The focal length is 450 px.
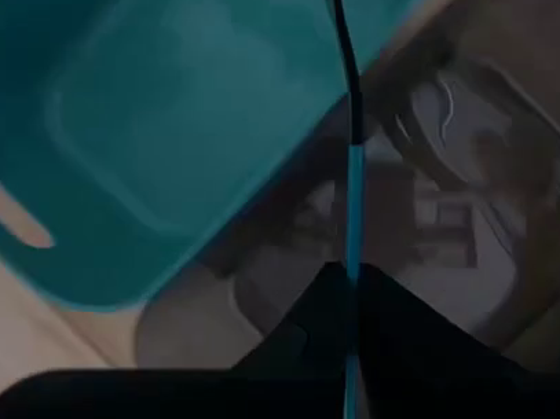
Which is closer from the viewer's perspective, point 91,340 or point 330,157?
point 330,157

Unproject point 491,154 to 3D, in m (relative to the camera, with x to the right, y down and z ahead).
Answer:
(0.104, -0.027, 0.210)

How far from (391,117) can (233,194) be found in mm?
89

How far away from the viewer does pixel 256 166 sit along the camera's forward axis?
0.750 feet

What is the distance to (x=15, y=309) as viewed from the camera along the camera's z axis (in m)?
0.26

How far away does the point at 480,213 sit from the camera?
0.698ft

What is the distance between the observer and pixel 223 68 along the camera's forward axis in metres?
0.23

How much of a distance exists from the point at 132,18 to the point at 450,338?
0.23 m

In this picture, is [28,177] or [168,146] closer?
[28,177]

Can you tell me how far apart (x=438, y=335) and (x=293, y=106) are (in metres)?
0.17

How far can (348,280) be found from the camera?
0.304 feet

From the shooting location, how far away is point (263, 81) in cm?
22.6

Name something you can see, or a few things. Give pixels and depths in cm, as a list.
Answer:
- grey tray [520, 195]: 20.8 cm

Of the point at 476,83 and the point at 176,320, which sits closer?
the point at 476,83

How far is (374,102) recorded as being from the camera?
0.22 meters

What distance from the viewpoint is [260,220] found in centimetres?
23.3

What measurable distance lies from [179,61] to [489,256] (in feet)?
0.61

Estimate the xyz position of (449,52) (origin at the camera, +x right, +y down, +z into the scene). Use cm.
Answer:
(8.2, -7.6, 20.9)
